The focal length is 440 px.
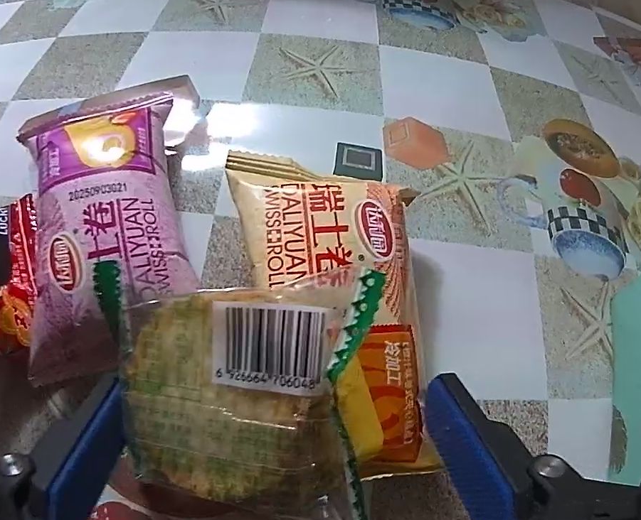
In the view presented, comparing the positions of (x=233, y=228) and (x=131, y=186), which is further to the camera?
(x=233, y=228)

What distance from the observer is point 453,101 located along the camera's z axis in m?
0.203

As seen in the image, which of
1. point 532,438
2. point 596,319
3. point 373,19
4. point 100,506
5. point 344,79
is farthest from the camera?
point 373,19

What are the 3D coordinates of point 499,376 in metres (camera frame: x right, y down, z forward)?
(0.065, 0.041, 0.143)

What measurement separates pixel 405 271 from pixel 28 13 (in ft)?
1.015

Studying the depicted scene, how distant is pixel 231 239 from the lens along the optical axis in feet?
0.515

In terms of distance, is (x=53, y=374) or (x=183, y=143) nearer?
(x=53, y=374)

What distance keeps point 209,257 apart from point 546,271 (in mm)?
134

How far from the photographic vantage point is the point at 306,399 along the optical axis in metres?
0.081

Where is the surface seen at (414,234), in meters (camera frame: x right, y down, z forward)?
(0.036, -0.010, 0.165)

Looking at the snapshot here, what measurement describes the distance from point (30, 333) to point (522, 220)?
0.190 metres

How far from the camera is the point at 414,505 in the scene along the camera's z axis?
12.2cm

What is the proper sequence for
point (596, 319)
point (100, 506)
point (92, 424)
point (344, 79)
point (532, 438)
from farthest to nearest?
point (344, 79)
point (596, 319)
point (532, 438)
point (100, 506)
point (92, 424)

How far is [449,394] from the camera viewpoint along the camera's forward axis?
100mm

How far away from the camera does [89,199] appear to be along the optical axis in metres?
0.119

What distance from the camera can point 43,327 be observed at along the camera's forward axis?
10.9cm

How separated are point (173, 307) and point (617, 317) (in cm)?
16.9

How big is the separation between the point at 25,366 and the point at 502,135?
229mm

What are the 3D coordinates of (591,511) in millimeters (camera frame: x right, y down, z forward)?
(51, 46, 59)

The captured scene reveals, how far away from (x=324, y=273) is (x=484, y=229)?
8.7cm

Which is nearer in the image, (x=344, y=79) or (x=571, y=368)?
(x=571, y=368)

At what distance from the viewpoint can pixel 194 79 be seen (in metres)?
0.194

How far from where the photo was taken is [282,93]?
0.193 m
